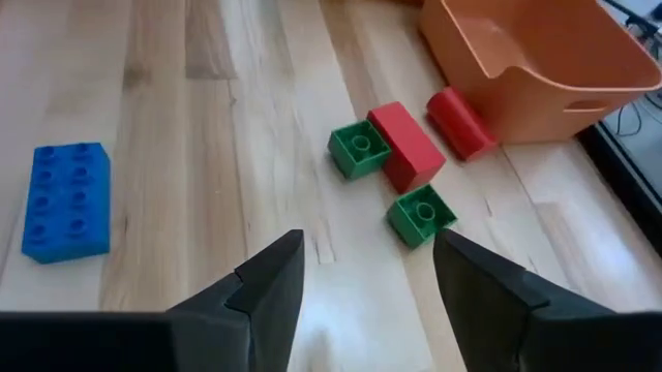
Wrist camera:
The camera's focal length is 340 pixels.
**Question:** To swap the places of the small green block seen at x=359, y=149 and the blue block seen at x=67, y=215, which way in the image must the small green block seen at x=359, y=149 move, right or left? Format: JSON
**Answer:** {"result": "left"}

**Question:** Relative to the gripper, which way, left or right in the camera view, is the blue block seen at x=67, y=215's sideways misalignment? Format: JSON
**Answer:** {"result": "left"}

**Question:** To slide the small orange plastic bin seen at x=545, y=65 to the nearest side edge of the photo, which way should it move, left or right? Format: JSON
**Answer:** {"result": "right"}

